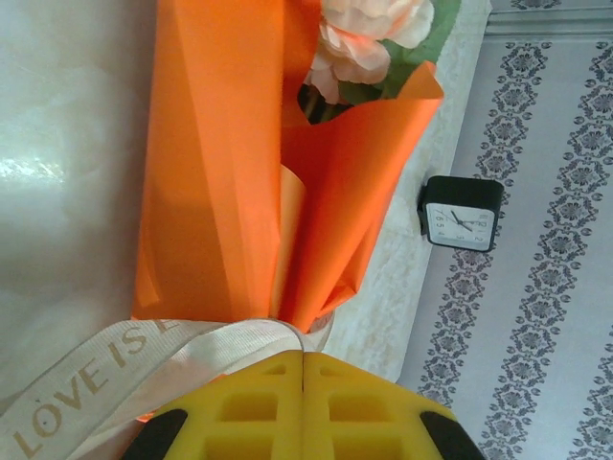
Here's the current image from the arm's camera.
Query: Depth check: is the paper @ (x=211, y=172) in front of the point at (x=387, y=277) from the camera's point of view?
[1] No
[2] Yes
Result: [2]
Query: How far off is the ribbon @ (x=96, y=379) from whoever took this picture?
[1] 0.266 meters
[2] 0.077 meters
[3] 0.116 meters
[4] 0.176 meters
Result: [3]
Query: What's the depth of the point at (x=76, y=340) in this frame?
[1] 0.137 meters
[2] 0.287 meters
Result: [1]
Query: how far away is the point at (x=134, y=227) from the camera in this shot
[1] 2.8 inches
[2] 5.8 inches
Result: [2]
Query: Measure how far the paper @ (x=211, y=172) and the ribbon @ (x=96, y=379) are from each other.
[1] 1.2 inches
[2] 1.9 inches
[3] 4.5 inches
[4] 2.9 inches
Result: [4]
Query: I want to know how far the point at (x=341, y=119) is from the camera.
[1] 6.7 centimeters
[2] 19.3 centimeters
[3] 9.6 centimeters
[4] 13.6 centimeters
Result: [4]
